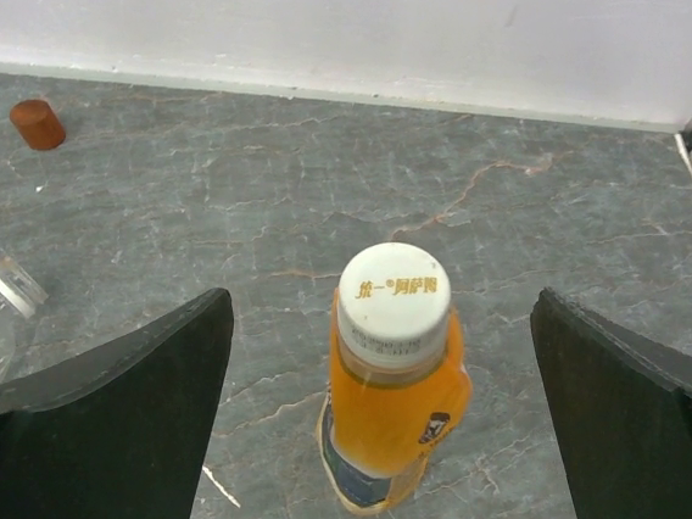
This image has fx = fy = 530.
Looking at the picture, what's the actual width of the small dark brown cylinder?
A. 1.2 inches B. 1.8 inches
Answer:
A. 1.2 inches
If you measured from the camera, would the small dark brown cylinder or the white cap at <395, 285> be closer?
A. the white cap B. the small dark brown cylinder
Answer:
A. the white cap
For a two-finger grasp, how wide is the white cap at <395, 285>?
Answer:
1.1 inches.
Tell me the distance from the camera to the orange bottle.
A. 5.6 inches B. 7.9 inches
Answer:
A. 5.6 inches
